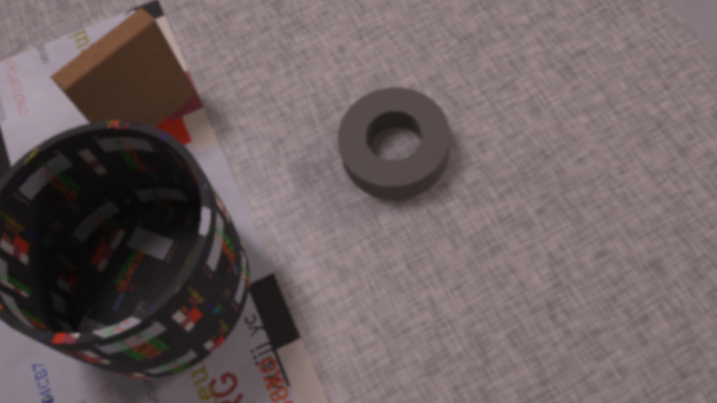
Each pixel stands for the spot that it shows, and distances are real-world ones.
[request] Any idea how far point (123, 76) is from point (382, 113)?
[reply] around 14.4 cm
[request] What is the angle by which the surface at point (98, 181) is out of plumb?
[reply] around 2 degrees
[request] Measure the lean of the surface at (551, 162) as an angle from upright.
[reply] around 90 degrees
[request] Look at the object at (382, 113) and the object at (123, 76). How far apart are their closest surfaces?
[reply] around 9.9 cm
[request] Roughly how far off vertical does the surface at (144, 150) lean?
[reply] around 1 degree
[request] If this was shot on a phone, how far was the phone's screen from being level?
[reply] around 25 degrees
